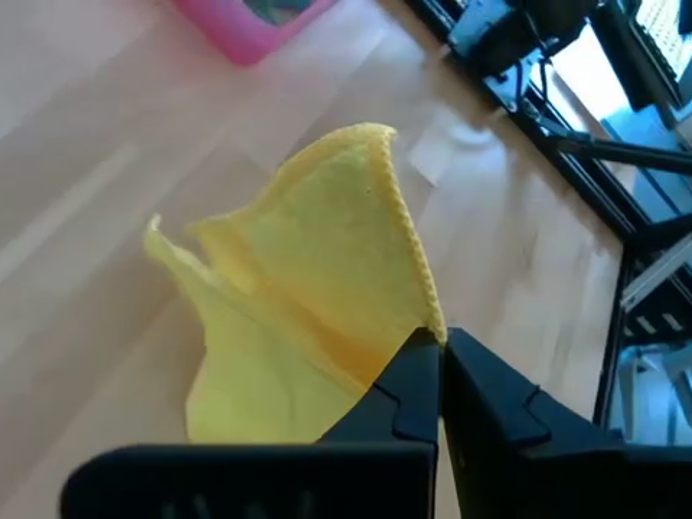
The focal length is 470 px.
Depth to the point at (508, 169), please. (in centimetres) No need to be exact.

58cm

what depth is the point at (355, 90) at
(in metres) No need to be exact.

0.48m

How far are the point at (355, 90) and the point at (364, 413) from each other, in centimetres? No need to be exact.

46cm

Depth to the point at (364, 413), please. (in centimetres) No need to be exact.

6cm

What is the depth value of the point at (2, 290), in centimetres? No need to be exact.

30cm

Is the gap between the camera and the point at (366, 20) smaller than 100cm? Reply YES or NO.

YES

